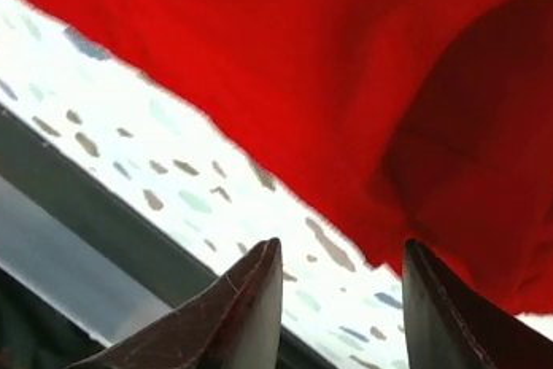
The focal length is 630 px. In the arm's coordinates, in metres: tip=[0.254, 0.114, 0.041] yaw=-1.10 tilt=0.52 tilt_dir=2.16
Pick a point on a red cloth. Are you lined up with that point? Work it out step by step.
Red cloth: at (522, 26)
Where the gripper would land: (401, 159)
Error right in the picture ≈ 0.024 m
Error up in the picture ≈ 0.064 m
Picture right, in the arm's axes = (cos(yaw), sin(yaw)) = (cos(-1.10), sin(-1.10)) = (0.454, -0.891)
Picture up, in the arm's axes = (-sin(yaw), cos(yaw)) = (0.891, 0.454)
Move = error right × picture right + error up × picture up = 0.024 × (0.454, -0.891) + 0.064 × (0.891, 0.454) = (0.068, 0.008) m
Goal = tip + move = (0.254, 0.114) + (0.068, 0.008) = (0.322, 0.122) m
Length of the move = √(0.068² + 0.008²) = 0.068 m
Lined up (within 0.02 m)? 0.068 ≥ 0.02, so no
